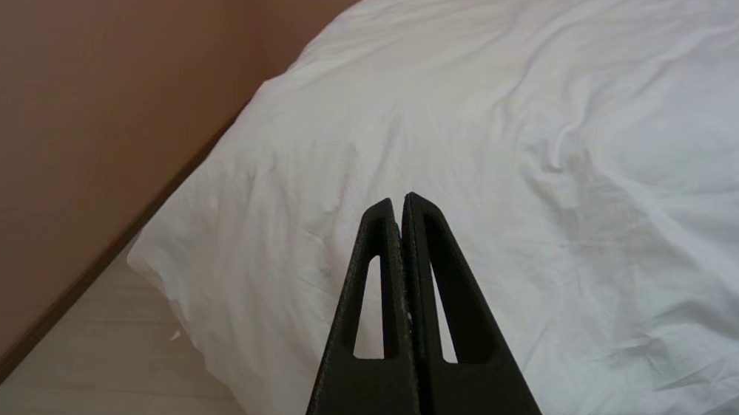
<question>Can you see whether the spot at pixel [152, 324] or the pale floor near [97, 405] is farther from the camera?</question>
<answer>Between the spot at pixel [152, 324] and the pale floor near [97, 405], the object deeper in the scene is the spot at pixel [152, 324].</answer>
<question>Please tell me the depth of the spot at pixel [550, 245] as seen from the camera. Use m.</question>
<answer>The spot at pixel [550, 245] has a depth from the camera of 0.486 metres.</answer>
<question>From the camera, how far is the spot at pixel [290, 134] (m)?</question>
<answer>From the viewpoint of this photo, the spot at pixel [290, 134] is 0.576 metres away.</answer>
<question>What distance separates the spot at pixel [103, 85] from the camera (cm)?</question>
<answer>The spot at pixel [103, 85] is at a depth of 141.9 centimetres.</answer>
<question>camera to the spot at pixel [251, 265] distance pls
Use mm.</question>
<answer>The spot at pixel [251, 265] lies at roughly 584 millimetres from the camera.</answer>
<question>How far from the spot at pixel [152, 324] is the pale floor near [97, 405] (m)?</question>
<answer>The direct distance between the pale floor near [97, 405] and the spot at pixel [152, 324] works out to 0.207 metres.</answer>
